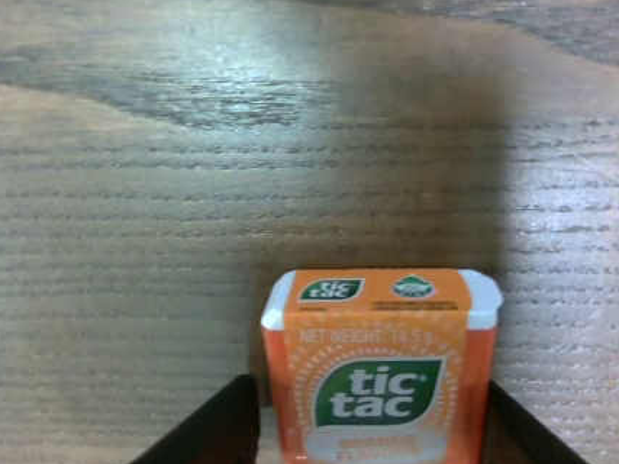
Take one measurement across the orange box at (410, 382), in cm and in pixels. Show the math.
True size ≈ 3.6 cm
Edges: (271, 382), (487, 382)
Apparent size = 487 - 271 = 216 px
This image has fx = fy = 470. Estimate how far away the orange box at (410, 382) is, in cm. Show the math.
Depth = focal length · true size / apparent size = 470 · 3.6 / 216 = 7.8 cm
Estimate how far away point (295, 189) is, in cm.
8.1
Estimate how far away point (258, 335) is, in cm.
9.2
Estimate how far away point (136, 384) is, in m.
0.10
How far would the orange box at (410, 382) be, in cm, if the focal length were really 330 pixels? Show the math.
Depth = focal length · true size / apparent size = 330 · 3.6 / 216 = 5.5 cm
